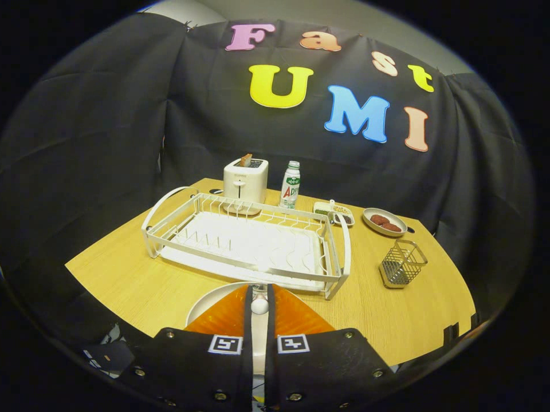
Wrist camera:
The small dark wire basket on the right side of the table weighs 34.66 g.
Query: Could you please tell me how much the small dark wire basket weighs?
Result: The small dark wire basket weighs 34.66 g.
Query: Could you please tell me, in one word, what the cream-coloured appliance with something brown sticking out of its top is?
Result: Toaster
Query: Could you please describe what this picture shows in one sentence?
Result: A fisheye view from above a gripper shows a wooden table with a dish rack, a toaster, a bottle, a plate and a wire basket, in front of a black cloth with colourful letters on it.
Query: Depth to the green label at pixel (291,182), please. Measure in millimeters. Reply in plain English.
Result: The picture puts the green label at pixel (291,182) at a depth of 327 millimeters.
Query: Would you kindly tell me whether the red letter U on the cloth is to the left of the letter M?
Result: The letter U is to the left of the M, but it is yellow rather than red.
